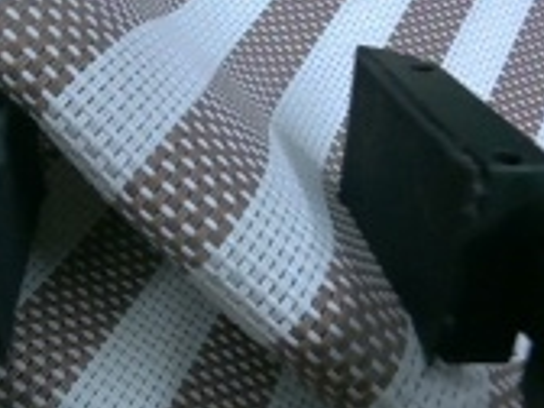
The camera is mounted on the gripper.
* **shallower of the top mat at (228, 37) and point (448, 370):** point (448, 370)
